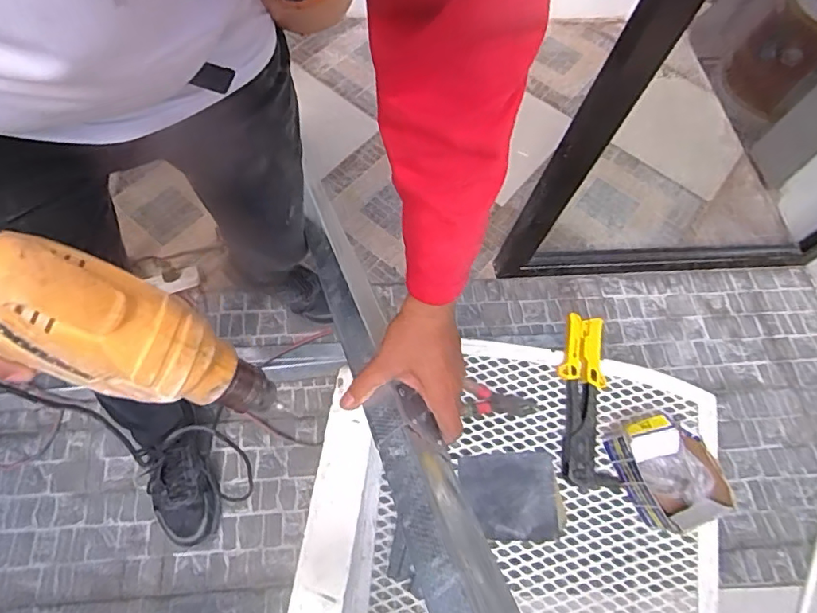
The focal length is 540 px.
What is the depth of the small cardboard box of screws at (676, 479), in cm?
75.8
